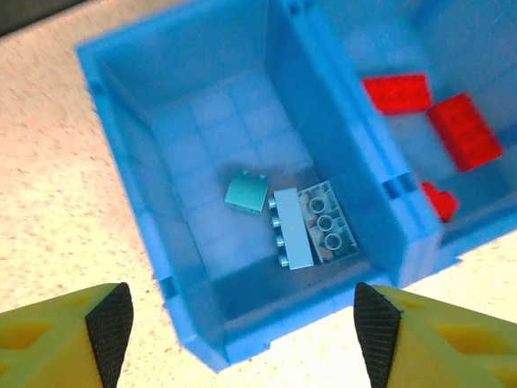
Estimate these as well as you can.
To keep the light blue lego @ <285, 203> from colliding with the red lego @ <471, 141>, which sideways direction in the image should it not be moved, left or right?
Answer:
Right
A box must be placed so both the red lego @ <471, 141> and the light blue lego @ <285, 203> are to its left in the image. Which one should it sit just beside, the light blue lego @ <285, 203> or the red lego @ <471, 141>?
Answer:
The red lego
